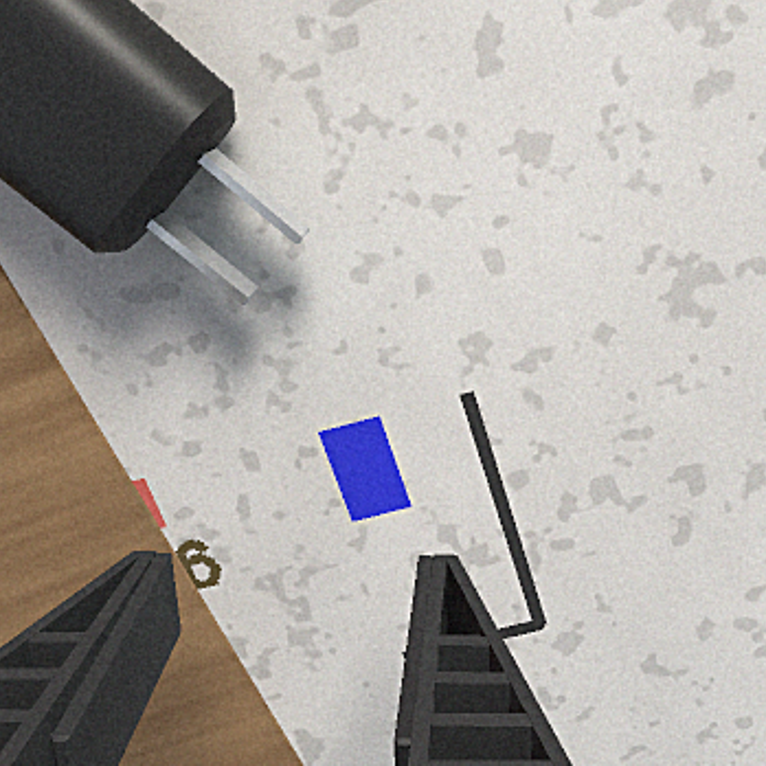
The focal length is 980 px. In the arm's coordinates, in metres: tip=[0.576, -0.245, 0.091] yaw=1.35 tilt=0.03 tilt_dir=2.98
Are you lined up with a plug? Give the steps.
Plug: at (62, 102)
Going straight down, the gripper lands at: (329, 502)
Offset right in the picture ≈ -0.030 m
Offset up in the picture ≈ 0.069 m
Picture right, in the arm's axes = (cos(yaw), sin(yaw)) = (cos(1.35), sin(1.35)) = (0.219, 0.976)
Picture up, in the arm's axes = (-sin(yaw), cos(yaw)) = (-0.976, 0.219)
Move = offset right × picture right + offset up × picture up = -0.030 × (0.219, 0.976) + 0.069 × (-0.976, 0.219) = (-0.074, -0.014) m
Goal = tip + move = (0.576, -0.245) + (-0.074, -0.014) = (0.502, -0.259) m
Length of the move = √((-0.074)² + (-0.014)²) = 0.075 m
Lined up (within 0.02 m)? 0.075 ≥ 0.02, so no
